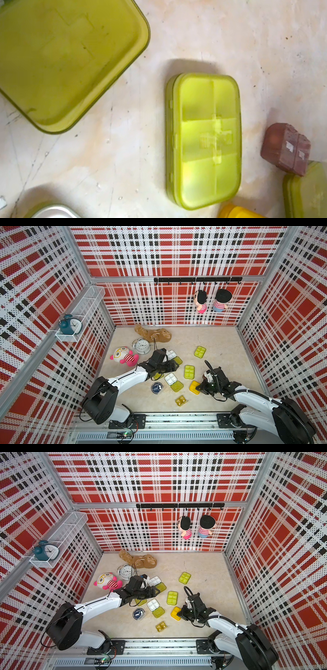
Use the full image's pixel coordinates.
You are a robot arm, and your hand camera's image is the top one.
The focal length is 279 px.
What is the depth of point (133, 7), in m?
0.196
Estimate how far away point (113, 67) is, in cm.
18.8
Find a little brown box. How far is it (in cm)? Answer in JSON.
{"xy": [286, 149], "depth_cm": 28.2}
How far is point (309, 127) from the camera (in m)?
0.360
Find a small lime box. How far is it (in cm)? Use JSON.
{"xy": [306, 201], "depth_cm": 31.0}
